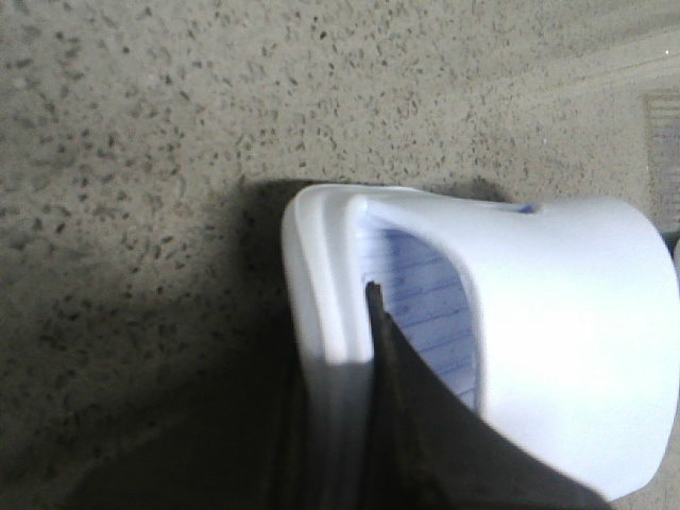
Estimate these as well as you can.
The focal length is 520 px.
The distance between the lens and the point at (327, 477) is 9.8 cm.
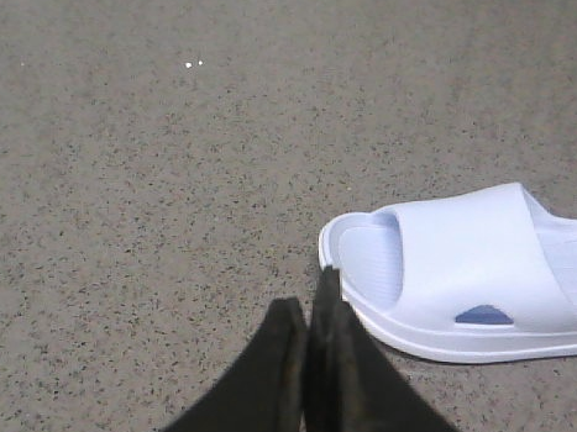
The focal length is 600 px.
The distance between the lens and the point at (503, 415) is 31.4 cm.
